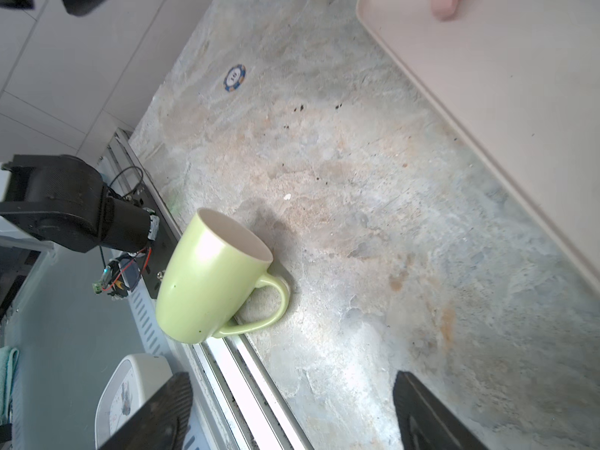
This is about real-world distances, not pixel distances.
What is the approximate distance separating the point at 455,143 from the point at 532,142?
4.5 centimetres

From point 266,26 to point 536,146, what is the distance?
0.365 metres

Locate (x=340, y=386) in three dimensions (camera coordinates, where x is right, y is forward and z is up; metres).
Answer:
(0.032, 0.198, -0.123)

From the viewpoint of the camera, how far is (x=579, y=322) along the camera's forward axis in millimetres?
150

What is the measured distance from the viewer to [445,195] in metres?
0.203

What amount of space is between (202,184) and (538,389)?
37.7 cm

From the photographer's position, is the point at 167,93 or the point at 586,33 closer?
the point at 586,33

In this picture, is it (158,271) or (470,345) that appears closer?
(470,345)

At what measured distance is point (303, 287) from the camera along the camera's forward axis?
0.238 metres

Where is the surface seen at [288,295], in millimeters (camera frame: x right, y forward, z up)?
(-11, 235, -63)

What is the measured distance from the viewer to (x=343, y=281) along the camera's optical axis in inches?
8.73

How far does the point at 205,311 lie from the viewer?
0.708 ft

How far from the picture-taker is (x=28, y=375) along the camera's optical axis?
45.4 cm

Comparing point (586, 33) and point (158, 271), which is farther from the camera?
point (158, 271)

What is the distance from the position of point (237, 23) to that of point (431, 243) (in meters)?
0.444

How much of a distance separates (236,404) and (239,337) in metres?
0.060

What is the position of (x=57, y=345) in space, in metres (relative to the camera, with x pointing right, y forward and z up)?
(-0.444, 0.430, -0.206)

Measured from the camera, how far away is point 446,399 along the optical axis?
0.542 ft

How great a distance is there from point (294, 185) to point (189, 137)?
0.235m

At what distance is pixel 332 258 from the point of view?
233mm

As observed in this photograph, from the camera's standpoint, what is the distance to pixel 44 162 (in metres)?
0.258

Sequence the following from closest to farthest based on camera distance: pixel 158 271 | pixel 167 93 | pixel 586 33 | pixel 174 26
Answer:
pixel 586 33 < pixel 158 271 < pixel 167 93 < pixel 174 26

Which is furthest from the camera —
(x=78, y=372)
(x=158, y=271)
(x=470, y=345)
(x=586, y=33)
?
(x=78, y=372)
